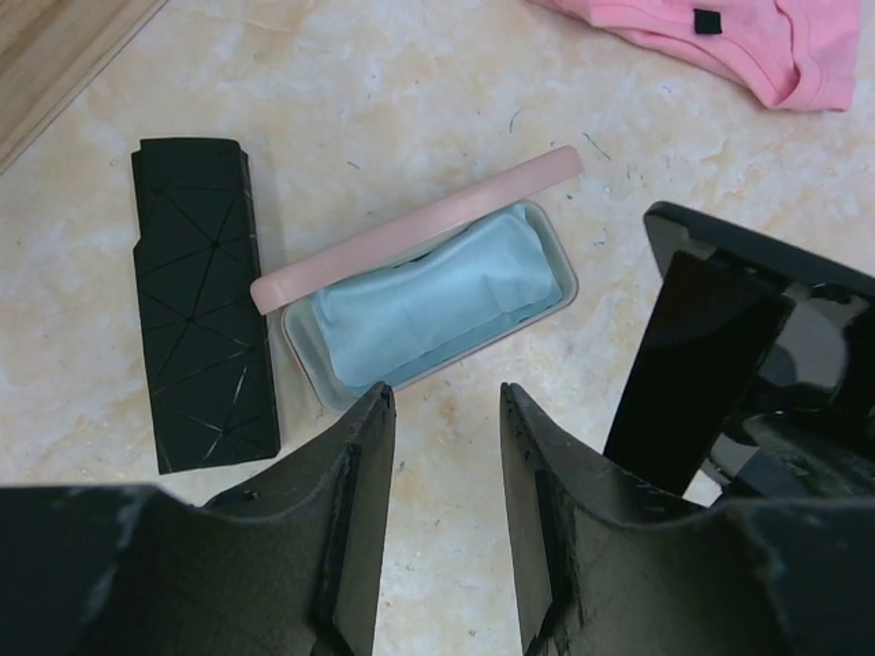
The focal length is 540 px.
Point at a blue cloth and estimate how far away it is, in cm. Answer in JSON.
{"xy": [393, 321], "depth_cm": 30.0}
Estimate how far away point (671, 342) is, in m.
0.093
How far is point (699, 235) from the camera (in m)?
0.086
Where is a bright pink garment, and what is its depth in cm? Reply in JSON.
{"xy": [785, 48], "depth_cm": 34.3}
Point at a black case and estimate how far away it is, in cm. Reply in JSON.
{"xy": [196, 252], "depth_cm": 25.5}
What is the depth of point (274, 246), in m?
0.298
